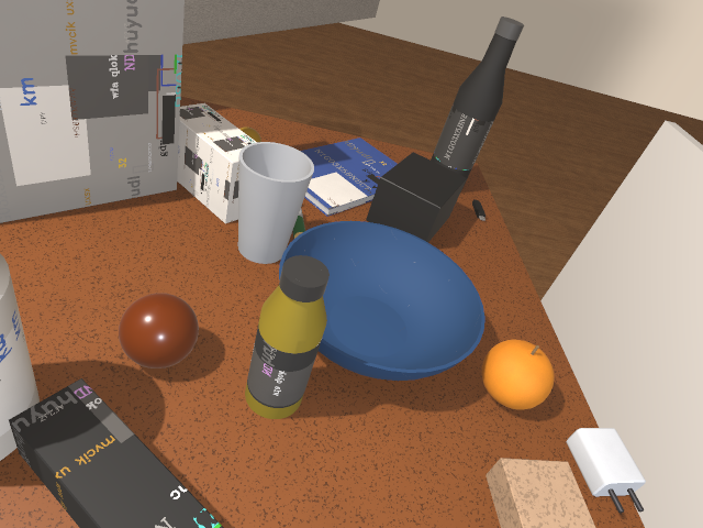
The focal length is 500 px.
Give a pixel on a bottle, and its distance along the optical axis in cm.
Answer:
(477, 103), 64.2 cm

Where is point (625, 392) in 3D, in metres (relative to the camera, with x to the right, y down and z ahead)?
(0.436, 0.204, 0.794)

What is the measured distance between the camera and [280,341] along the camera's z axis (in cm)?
32.7

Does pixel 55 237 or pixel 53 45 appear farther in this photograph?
pixel 55 237

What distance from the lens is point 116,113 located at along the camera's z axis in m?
0.468

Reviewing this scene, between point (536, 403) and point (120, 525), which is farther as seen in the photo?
point (536, 403)

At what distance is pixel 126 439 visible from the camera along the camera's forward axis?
0.302 meters

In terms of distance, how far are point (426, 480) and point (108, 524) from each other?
0.711 ft

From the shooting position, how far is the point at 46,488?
0.308m

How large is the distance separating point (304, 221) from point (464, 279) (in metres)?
0.202

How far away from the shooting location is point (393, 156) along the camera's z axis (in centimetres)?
77.2

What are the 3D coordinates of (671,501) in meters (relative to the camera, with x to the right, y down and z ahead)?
(0.437, 0.323, 0.681)

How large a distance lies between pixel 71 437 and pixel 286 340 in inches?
5.34

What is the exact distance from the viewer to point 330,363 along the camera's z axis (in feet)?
1.431

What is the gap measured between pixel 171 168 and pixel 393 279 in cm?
26.9

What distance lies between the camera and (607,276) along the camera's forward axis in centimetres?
87.8

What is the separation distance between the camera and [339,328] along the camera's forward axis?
465 millimetres

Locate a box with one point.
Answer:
(415, 197)

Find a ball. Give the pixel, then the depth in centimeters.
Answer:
(158, 330), 35.6 centimeters

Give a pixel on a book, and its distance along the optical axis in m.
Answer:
(345, 175), 0.668 m
